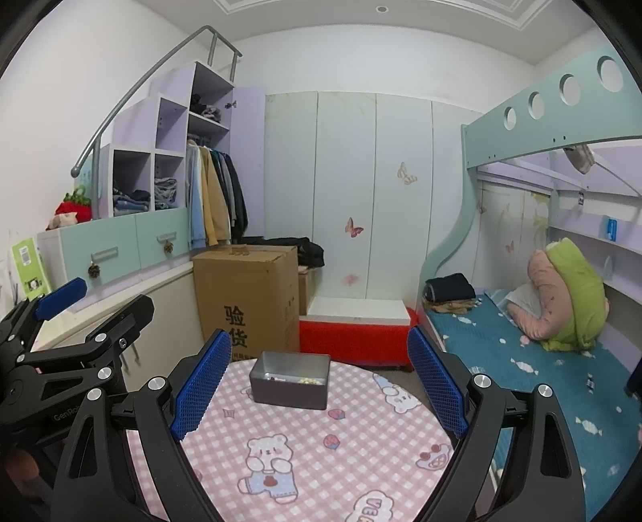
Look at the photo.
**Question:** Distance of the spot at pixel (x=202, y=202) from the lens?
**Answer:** 3.9ft

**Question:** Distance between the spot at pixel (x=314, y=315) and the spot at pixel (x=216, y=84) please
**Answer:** 5.8ft

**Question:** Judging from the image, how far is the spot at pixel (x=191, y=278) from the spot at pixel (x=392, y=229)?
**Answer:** 4.2ft

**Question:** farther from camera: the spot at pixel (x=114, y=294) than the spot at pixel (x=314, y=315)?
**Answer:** No

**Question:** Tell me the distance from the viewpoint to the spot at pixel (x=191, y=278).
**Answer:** 3.7ft

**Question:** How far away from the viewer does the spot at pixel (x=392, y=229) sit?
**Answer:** 5.4ft

